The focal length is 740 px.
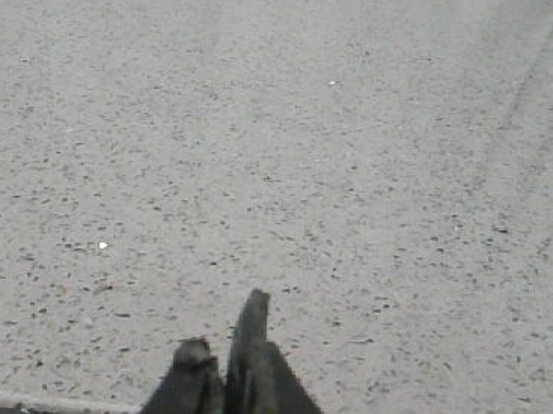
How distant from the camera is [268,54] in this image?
0.422 metres

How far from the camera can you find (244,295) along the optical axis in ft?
0.741

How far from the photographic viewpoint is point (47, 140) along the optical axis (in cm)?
29.7

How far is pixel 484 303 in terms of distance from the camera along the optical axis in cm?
24.1

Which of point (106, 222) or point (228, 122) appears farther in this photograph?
point (228, 122)

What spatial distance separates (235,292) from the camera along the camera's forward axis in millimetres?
227

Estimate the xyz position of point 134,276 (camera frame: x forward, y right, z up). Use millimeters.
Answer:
(227, -44, -22)

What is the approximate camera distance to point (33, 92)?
0.335 m

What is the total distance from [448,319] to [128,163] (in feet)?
0.448

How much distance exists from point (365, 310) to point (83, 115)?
163 mm

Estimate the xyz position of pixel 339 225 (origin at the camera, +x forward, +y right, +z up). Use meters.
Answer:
(0.271, 0.023, -0.007)

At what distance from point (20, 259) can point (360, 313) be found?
107mm

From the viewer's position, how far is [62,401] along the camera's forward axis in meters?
0.179

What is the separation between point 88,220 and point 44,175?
3.6cm

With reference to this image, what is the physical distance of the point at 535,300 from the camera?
0.246 m

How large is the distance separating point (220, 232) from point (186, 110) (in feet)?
0.341

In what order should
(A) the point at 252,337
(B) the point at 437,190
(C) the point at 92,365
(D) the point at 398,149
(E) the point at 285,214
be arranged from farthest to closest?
1. (D) the point at 398,149
2. (B) the point at 437,190
3. (E) the point at 285,214
4. (C) the point at 92,365
5. (A) the point at 252,337

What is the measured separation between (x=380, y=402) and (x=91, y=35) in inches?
11.59

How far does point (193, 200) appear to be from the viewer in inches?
10.69

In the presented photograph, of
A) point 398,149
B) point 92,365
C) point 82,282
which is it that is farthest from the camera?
point 398,149

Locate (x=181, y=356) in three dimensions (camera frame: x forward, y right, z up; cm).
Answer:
(10.8, -1.4, -2.2)

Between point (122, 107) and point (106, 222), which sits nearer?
point (106, 222)

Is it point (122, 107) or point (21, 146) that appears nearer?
point (21, 146)
